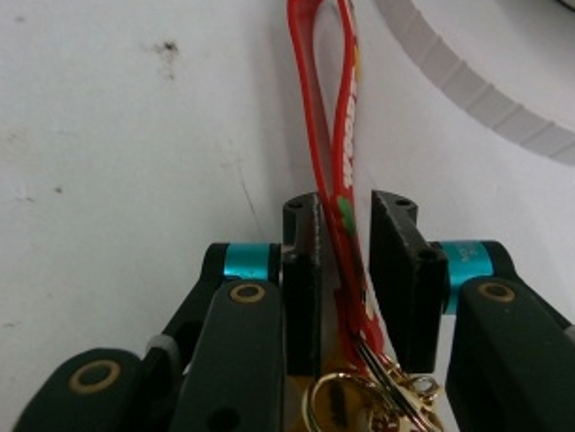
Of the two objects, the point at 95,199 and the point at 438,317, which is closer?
the point at 438,317

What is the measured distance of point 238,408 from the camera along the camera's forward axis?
0.045 m

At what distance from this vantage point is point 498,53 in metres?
0.115

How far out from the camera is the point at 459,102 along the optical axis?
12.5 centimetres

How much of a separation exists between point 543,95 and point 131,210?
11.9 centimetres

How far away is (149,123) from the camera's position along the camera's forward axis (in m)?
0.116

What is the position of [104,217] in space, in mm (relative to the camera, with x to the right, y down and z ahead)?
(-48, 0, 109)

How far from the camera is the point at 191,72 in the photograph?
4.75 inches

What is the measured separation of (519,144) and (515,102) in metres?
0.016

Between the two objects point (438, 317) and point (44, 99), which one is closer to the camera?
point (438, 317)

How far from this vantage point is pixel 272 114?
11.9 centimetres

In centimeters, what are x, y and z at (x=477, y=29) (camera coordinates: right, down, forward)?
(5.6, -5.5, 11.7)

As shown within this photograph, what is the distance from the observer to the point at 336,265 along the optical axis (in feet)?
0.309

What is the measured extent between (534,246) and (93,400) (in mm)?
117

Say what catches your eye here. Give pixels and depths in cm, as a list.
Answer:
- strap (325, 80): 12.3 cm

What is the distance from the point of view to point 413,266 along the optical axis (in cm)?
7.0

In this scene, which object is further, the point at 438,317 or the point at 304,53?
the point at 304,53
